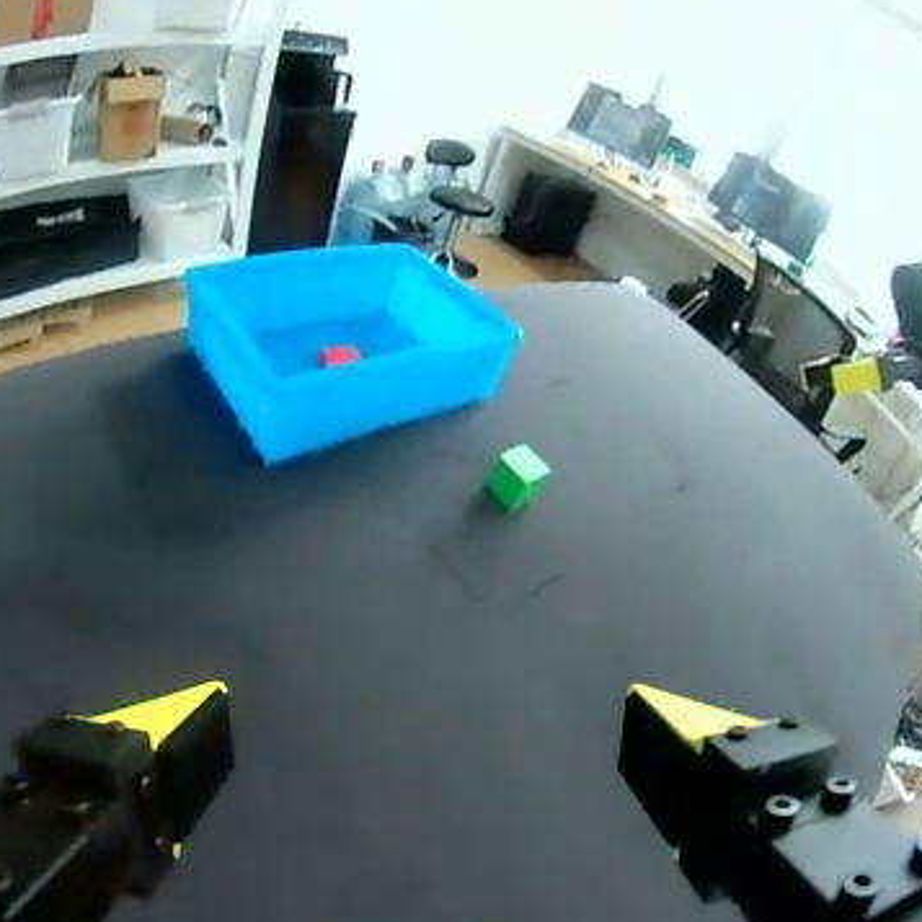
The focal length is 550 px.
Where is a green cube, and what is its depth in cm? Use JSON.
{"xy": [515, 473], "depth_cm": 37.4}
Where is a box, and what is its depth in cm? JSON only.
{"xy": [249, 391], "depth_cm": 33.2}
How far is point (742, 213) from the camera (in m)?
2.107
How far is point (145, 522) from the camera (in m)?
0.297
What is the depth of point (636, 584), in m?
0.368
